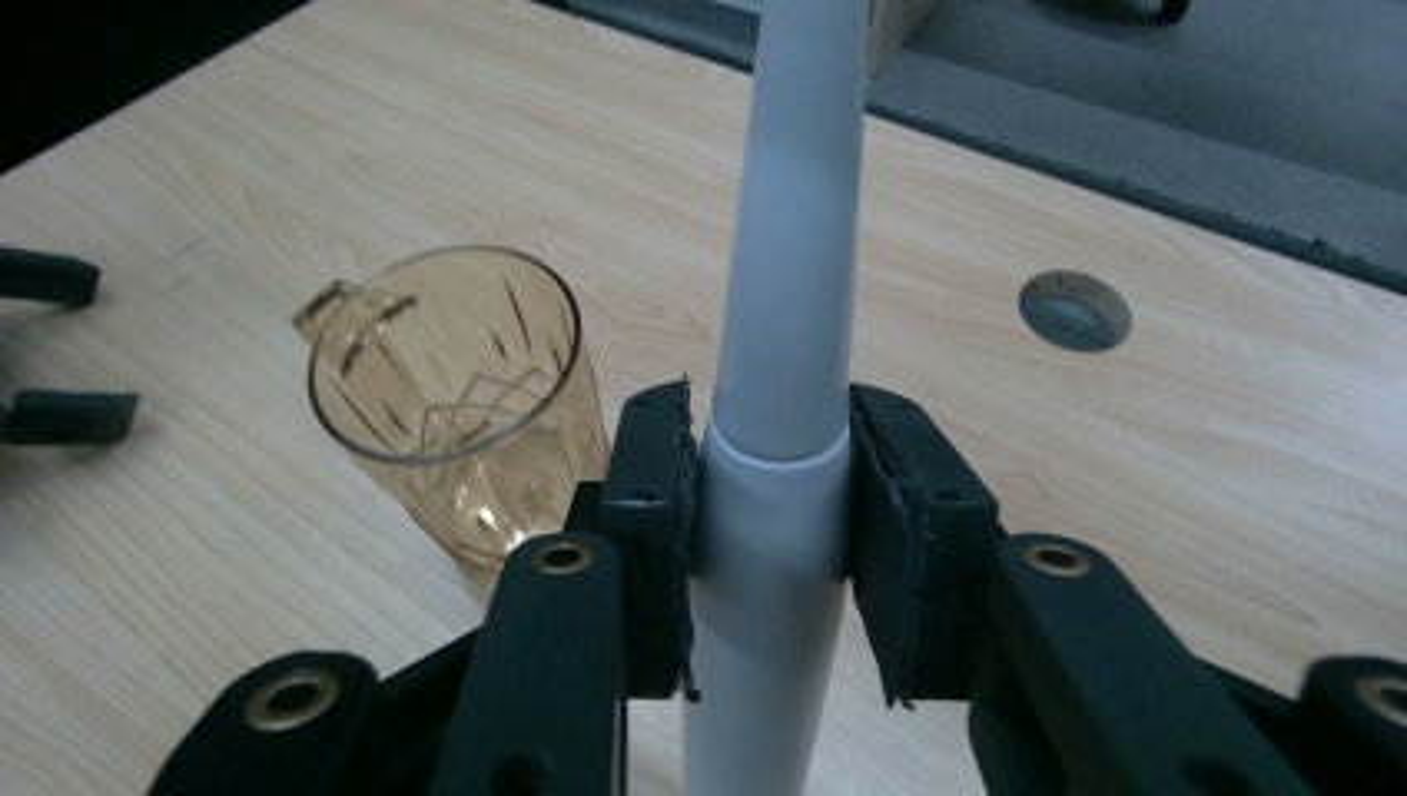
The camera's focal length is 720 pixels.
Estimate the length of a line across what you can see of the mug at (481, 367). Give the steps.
True size ≈ 7.5 cm
Opposite edges: (372, 472), (566, 286)
Size in pixels = √((566 - 372)² + (472 - 286)²) = 269 px
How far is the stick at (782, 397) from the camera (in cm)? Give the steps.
True size ≈ 1.6 cm
Opposite edges: (715, 394), (848, 401)
Size in pixels = √((848 - 715)² + (401 - 394)²) = 133 px
Depth = focal length · true size / size in pixels = 720 · 1.6 / 133 = 8.7 cm
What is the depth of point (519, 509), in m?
0.220
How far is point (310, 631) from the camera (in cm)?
26.0
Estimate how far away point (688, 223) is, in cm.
37.2
